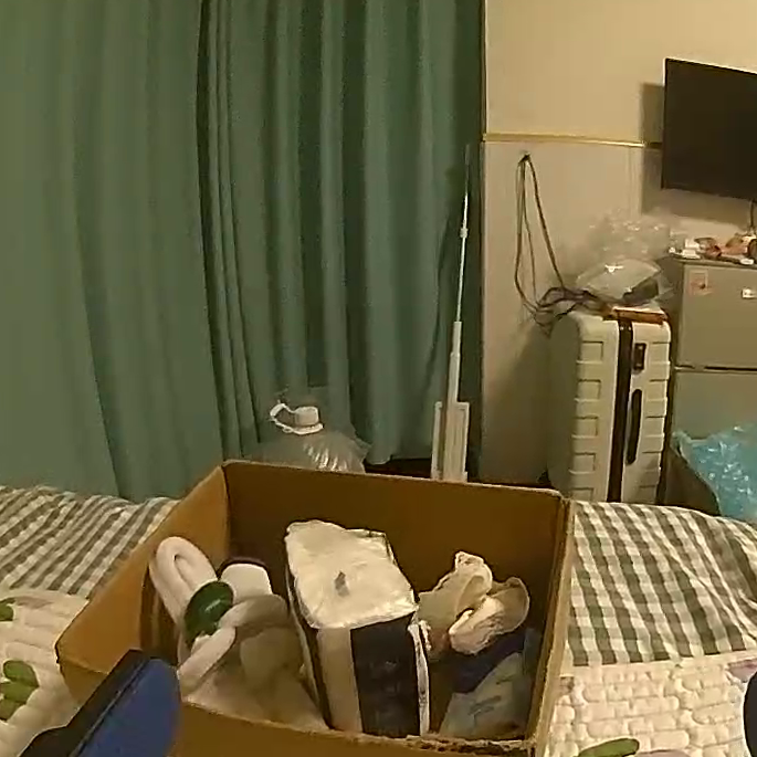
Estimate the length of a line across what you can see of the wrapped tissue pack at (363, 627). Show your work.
Physical size: about 4.9 cm
Endpoints: (304, 637), (416, 619)
Size in the image = sqrt((416 - 304)^2 + (637 - 619)^2) = 113 px
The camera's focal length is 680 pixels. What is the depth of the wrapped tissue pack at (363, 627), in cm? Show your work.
Depth = focal length * physical size / size in the image = 680 * 4.9 / 113 = 29.5 cm
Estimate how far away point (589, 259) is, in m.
2.084
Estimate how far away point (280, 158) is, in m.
2.019
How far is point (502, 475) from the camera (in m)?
2.355
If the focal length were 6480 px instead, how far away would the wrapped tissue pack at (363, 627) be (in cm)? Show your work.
Depth = focal length * physical size / size in the image = 6480 * 4.9 / 113 = 281.0 cm
